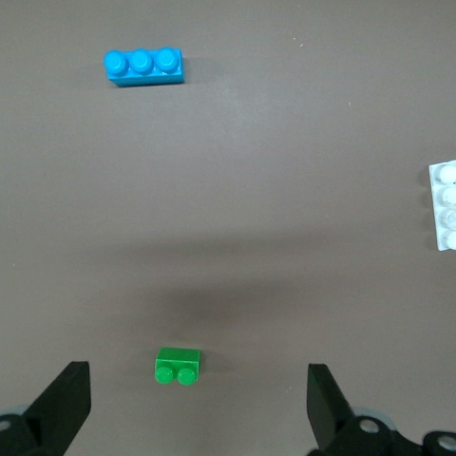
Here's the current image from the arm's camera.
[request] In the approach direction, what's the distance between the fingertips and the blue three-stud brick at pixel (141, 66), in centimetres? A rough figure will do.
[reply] 30 centimetres
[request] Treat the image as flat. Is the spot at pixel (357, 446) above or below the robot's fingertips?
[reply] Below
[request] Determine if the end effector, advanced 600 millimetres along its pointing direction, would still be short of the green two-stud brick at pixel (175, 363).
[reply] No
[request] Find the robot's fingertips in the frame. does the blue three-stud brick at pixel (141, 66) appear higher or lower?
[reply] Higher
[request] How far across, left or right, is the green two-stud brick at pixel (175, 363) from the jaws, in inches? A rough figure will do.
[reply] Left by 2 inches
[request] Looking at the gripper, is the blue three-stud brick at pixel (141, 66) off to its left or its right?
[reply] Left
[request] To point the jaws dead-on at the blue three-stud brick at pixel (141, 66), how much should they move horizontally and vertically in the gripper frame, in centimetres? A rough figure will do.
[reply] Left by 9 centimetres; up by 24 centimetres
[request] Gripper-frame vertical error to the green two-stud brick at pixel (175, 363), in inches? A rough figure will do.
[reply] Down by 6 inches
